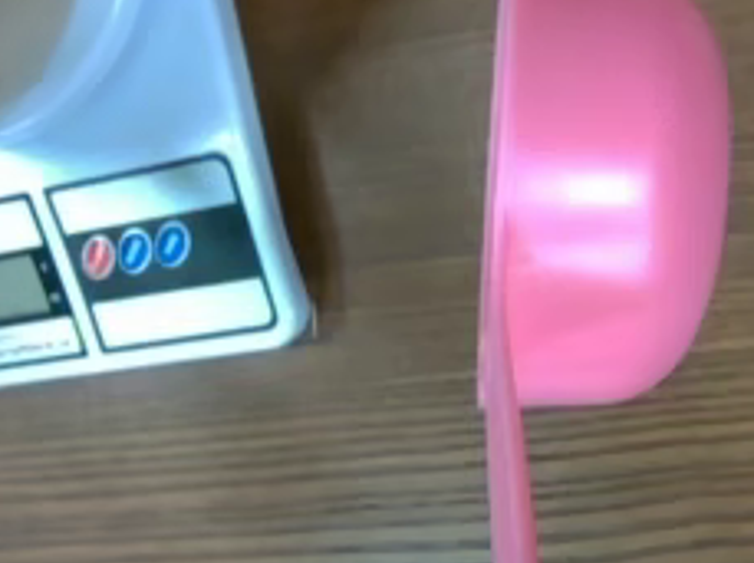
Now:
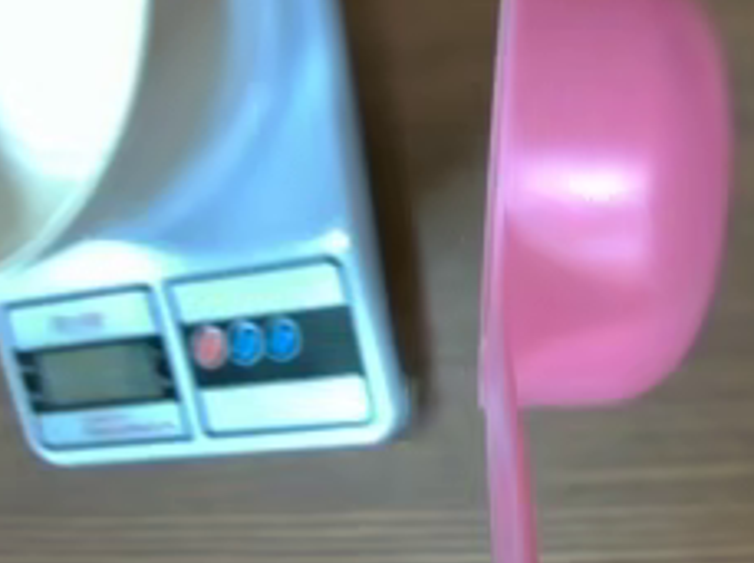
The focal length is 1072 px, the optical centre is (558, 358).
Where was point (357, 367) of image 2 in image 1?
[254, 269]
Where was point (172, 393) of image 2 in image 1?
[63, 308]
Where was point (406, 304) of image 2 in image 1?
[301, 202]
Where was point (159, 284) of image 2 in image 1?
[40, 193]
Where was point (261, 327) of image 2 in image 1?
[150, 233]
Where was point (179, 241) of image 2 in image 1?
[54, 145]
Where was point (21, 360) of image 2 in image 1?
out of view
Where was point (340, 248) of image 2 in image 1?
[227, 146]
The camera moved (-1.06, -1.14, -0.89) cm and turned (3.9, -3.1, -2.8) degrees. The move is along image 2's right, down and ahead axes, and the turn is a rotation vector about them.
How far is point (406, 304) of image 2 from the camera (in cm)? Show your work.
Same point in image 1: (301, 202)
Lens distortion: small
With the camera's turn undone = (301, 202) rotated by (-3.9, 3.1, 2.8) degrees = (369, 267)
Disparity in x = 369 - 406 = -37 px
Pixels from centre = 369 - 558 = -189 px
Depth = (focal length * move right - pixels from centre * move ahead) / disparity = (1072 * (-1.06) - (-189) * (-0.89)) / (-37) = (-1136.32 - 168.21) / (-37) = -1304.53 / (-37) = 35.3 cm
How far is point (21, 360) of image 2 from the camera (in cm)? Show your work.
Same point in image 1: out of view, so can't triangulate
Estimated depth: about 37.9 cm
